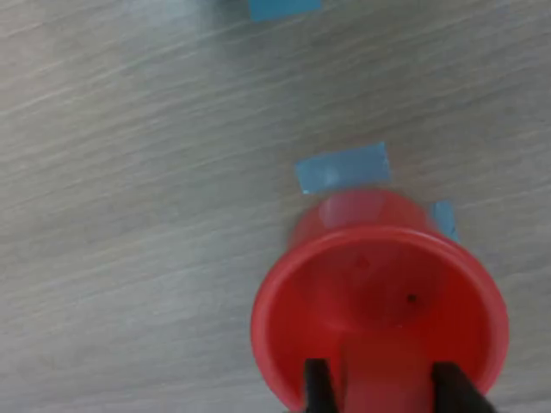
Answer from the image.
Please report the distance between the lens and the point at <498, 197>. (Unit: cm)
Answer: Somewhere near 25.1cm.
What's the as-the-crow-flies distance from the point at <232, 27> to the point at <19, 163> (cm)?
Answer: About 13.0cm.
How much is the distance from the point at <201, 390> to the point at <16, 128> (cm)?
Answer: Looks like 17.5cm.
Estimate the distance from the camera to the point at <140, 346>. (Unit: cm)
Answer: That's 30.2cm.
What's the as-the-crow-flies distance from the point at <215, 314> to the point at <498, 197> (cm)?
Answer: It comes to 15.8cm.
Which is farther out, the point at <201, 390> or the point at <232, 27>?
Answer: the point at <201, 390>
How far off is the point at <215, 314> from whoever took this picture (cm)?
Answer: Roughly 29.0cm from the viewpoint.
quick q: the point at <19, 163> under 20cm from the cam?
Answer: no
